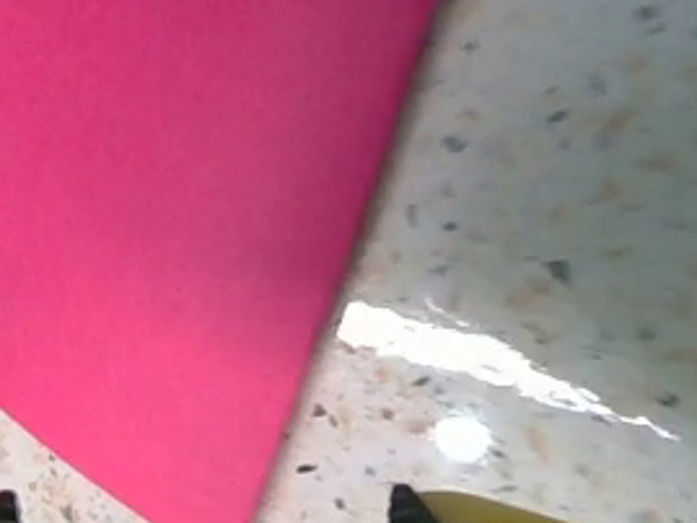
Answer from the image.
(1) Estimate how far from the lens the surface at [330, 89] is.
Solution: Estimated at 12 cm.
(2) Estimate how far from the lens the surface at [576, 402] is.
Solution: Estimated at 12 cm.
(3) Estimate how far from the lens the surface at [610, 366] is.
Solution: Estimated at 12 cm.
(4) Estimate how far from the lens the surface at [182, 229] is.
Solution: Estimated at 13 cm.
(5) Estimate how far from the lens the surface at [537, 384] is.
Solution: Estimated at 12 cm.
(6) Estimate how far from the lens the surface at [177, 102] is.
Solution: Estimated at 13 cm.
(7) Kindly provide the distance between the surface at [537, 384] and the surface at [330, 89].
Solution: Somewhere around 4 cm.
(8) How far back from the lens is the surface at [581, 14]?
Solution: Its depth is about 11 cm.
